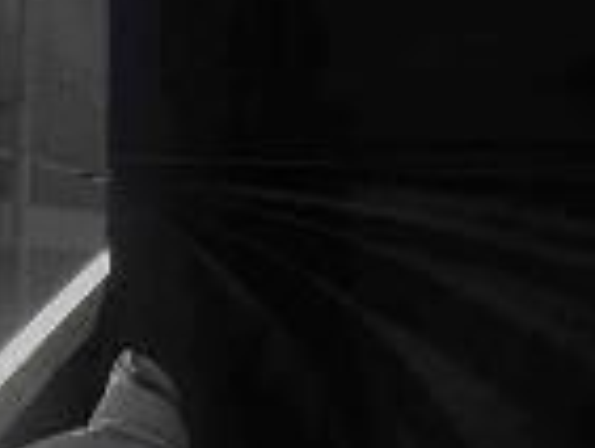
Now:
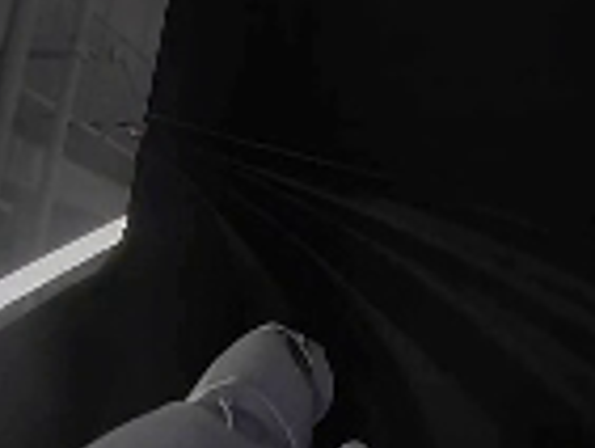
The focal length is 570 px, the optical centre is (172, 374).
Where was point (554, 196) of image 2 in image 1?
[549, 140]
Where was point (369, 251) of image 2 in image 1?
[367, 252]
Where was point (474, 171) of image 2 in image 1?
[461, 134]
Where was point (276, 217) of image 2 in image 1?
[263, 239]
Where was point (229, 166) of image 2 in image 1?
[204, 193]
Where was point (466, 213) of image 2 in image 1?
[460, 181]
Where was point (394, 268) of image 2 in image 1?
[397, 265]
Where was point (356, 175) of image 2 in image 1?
[338, 169]
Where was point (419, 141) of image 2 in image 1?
[398, 117]
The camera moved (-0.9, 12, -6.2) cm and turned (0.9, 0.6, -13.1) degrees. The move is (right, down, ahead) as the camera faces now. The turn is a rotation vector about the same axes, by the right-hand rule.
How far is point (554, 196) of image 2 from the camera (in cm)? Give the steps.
In image 1: (549, 140)
Lens distortion: too large to triangulate
Estimated depth ≈ 99.9 cm
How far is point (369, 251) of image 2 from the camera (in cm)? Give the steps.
In image 1: (367, 252)
Lens distortion: too large to triangulate
Estimated depth ≈ 112.4 cm
